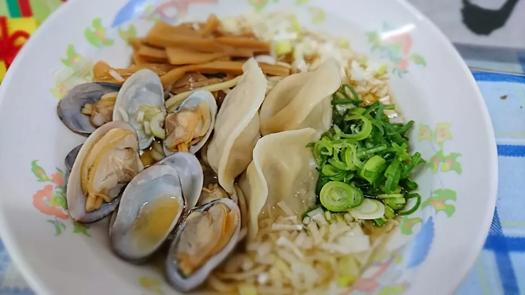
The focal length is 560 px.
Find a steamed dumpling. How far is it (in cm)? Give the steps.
Pixel: (238, 126)
Edges: (221, 185), (254, 59)
Span in pixels = √((254 - 221)² + (185 - 59)²) = 130 px
Actual span ≈ 6.3 cm
Distance = focal length × actual span / span in pixels = 560 × 6.3 / 130 = 27.1 cm
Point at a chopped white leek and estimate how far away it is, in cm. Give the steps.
Pixel: (368, 210)
Edges: (350, 213), (384, 207)
Span in pixels = √((384 - 350)² + (213 - 207)²) = 35 px
Actual span ≈ 1.6 cm
Distance = focal length × actual span / span in pixels = 560 × 1.6 / 35 = 25.6 cm
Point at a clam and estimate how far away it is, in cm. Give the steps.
Pixel: (102, 171)
Edges: (78, 221), (126, 123)
Span in pixels = √((126 - 78)² + (221 - 123)²) = 109 px
Actual span ≈ 4.7 cm
Distance = focal length × actual span / span in pixels = 560 × 4.7 / 109 = 24.1 cm
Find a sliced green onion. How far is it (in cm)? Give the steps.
Pixel: (340, 196)
Edges: (320, 195), (363, 198)
Span in pixels = √((363 - 320)² + (198 - 195)²) = 43 px
Actual span ≈ 2.0 cm
Distance = focal length × actual span / span in pixels = 560 × 2.0 / 43 = 26.0 cm
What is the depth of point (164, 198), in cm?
24.5
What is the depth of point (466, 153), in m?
0.252
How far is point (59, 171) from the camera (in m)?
0.247
